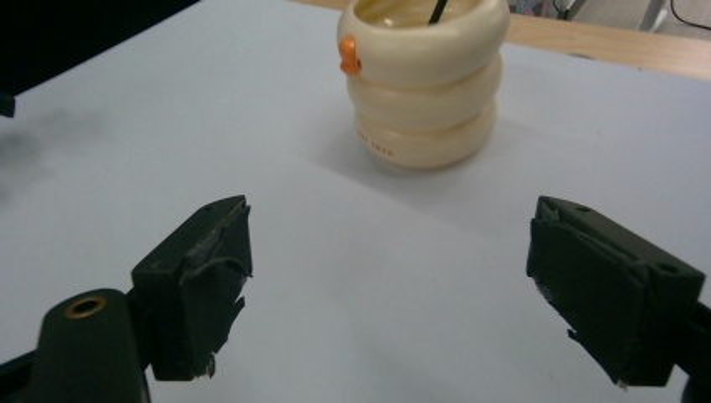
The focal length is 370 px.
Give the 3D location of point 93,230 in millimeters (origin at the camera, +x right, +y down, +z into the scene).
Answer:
(-204, 23, 282)

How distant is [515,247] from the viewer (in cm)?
20.6

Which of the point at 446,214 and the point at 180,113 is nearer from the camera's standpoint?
the point at 446,214

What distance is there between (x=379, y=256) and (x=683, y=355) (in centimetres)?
16.2

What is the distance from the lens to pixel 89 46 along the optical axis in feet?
2.448

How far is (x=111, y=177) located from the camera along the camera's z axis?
322 millimetres

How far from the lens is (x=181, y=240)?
7.5 centimetres

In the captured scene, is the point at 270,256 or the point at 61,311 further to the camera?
the point at 270,256

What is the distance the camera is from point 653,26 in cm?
130.4

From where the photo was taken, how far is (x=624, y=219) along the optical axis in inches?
8.05

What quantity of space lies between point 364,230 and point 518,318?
0.100m

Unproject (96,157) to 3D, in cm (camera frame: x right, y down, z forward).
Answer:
(-24.8, -4.2, 34.8)

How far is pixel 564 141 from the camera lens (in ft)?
0.820

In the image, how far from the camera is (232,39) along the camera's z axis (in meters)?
0.464

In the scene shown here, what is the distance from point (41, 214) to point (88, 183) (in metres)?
0.042

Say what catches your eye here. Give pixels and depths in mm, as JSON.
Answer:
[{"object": "cup", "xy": [425, 83], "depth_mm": 200}]

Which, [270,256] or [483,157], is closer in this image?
[270,256]
